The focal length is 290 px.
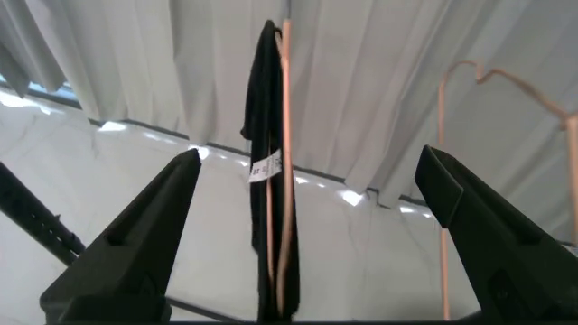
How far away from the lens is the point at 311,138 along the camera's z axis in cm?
129.4

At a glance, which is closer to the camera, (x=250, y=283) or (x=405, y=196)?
(x=250, y=283)

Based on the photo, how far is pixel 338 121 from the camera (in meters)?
1.20

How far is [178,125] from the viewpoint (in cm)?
139.5

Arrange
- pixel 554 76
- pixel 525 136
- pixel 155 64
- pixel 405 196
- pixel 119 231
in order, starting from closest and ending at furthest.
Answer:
pixel 119 231, pixel 554 76, pixel 525 136, pixel 155 64, pixel 405 196

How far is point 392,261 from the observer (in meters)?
1.18

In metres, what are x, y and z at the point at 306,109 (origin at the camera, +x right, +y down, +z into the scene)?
(0.081, -0.213, 1.198)

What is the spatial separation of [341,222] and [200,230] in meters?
0.59

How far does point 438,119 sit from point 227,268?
3.022 feet

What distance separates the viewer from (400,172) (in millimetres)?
1186

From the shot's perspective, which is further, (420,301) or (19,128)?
(19,128)

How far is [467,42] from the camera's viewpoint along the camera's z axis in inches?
32.22

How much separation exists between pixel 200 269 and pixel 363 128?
833 mm

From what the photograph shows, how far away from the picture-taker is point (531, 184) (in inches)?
44.36

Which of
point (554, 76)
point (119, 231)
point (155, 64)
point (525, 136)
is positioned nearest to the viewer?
point (119, 231)

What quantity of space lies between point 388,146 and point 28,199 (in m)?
1.07

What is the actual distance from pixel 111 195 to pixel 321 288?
935mm

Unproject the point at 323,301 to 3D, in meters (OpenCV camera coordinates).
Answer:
(0.134, 0.508, 1.054)

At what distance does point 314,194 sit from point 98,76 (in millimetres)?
1092

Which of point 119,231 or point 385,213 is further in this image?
point 385,213

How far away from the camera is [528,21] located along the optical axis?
761 mm

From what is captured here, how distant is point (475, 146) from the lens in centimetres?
108.7

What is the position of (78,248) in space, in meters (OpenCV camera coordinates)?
(-0.452, 0.189, 0.626)
